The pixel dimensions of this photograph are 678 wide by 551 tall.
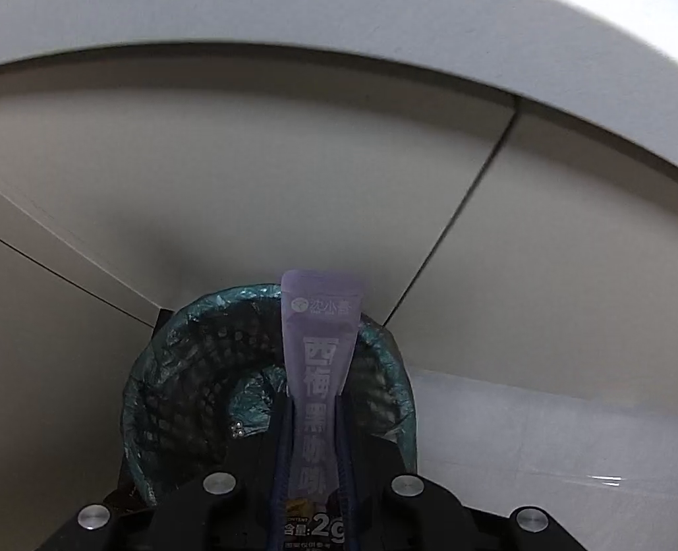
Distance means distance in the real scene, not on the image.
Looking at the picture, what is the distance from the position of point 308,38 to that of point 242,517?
4.86 inches

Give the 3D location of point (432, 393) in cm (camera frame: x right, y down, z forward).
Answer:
(20.7, 25.5, 84.4)

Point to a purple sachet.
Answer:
(317, 366)

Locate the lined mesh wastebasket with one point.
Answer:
[189, 379]

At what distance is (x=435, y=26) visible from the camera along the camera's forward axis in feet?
0.303

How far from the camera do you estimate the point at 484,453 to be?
2.648 ft

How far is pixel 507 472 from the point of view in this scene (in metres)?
0.793

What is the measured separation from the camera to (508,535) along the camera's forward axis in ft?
0.194

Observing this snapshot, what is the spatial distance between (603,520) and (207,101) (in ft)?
3.896

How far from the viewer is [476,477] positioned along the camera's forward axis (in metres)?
0.791

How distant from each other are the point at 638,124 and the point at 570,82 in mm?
29

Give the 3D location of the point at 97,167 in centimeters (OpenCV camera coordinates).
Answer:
(-16.9, -8.0, 24.5)

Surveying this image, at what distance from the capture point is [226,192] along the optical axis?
25.5 centimetres

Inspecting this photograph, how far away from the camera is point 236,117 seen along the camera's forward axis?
178 mm

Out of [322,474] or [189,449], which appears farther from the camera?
[189,449]

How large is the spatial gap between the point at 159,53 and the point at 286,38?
70 millimetres

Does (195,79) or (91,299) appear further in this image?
(91,299)

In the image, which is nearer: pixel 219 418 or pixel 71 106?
pixel 71 106

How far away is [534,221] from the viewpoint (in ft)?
0.659
